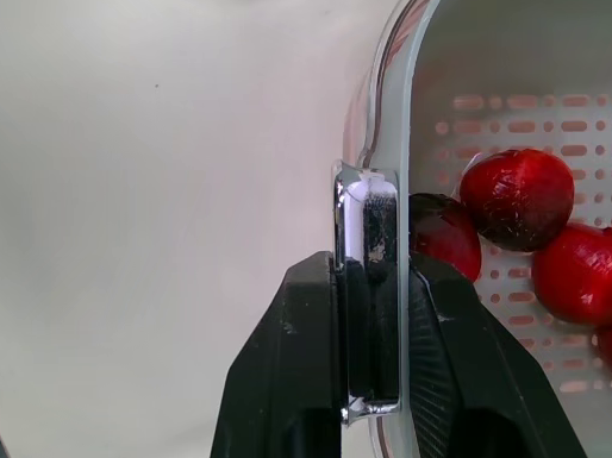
The distance from the camera to pixel (10,369) is 18.1cm.
A string stretched from pixel (160,405) to pixel (104,390) would measure 2.2cm.
Pixel (160,405) sits 18.4cm from the camera.
Of pixel (419,364) and pixel (580,189), the more distant from the viewpoint is pixel (580,189).
As the crow flies, pixel (10,369) to pixel (580,189) is 22.1cm.
The range from the camera to pixel (104,390) is 18.3cm.
Relative to the camera, pixel (77,213) sits at a depth of 17.6cm.
